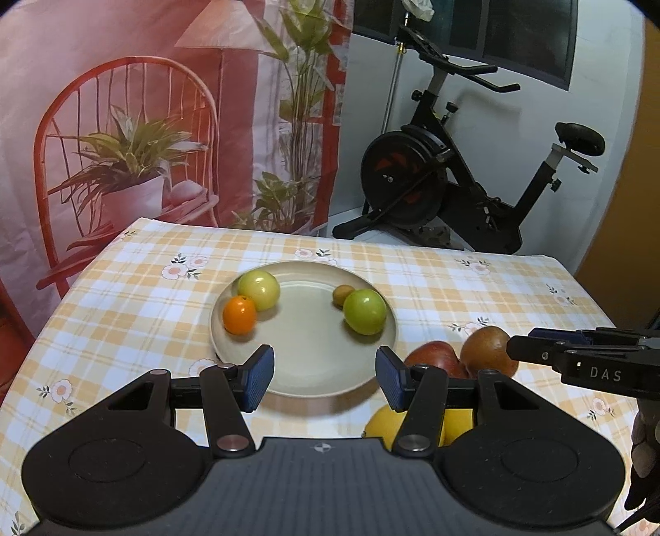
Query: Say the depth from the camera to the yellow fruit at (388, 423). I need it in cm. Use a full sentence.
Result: The yellow fruit at (388, 423) lies at roughly 20.8 cm from the camera.
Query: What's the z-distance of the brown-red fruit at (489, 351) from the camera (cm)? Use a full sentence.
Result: The brown-red fruit at (489, 351) sits 26.7 cm from the camera.
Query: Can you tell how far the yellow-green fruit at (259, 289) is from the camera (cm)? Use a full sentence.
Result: Relative to the camera, the yellow-green fruit at (259, 289) sits at a depth of 32.5 cm.
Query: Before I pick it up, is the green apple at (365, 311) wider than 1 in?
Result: yes
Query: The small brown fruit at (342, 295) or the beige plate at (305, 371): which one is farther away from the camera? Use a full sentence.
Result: Between the small brown fruit at (342, 295) and the beige plate at (305, 371), the greater distance from the camera belongs to the small brown fruit.
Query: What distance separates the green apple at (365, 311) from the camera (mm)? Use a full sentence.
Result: The distance from the camera to the green apple at (365, 311) is 317 mm.
